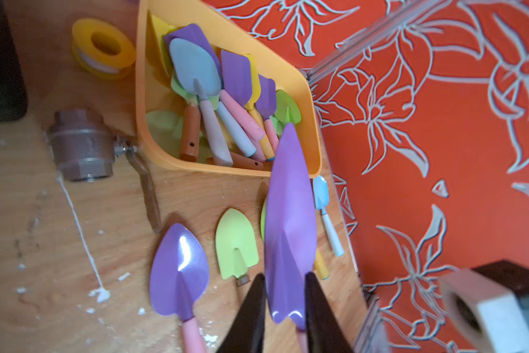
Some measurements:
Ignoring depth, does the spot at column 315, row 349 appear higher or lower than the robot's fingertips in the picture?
Lower
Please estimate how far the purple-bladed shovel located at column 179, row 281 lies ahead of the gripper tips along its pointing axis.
11cm
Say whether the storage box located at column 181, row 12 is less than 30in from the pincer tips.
Yep
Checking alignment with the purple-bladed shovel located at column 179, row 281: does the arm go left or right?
Left
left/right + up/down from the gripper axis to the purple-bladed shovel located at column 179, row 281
14cm to the left, 15cm down
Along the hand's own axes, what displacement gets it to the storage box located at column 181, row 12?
15cm to the left, 15cm up, 29cm forward
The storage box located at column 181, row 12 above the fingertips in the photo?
Yep
